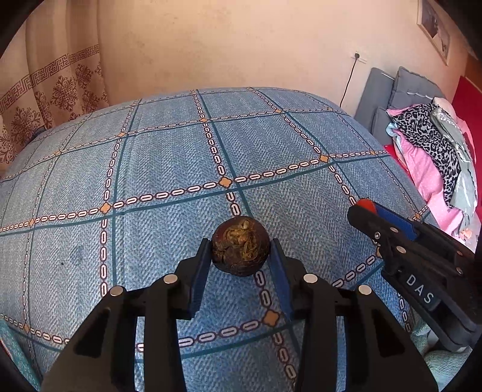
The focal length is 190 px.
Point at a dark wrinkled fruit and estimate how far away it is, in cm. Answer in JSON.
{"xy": [240, 240], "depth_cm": 11.1}
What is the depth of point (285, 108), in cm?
29.8
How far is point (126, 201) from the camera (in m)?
0.16
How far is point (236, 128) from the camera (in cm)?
24.6
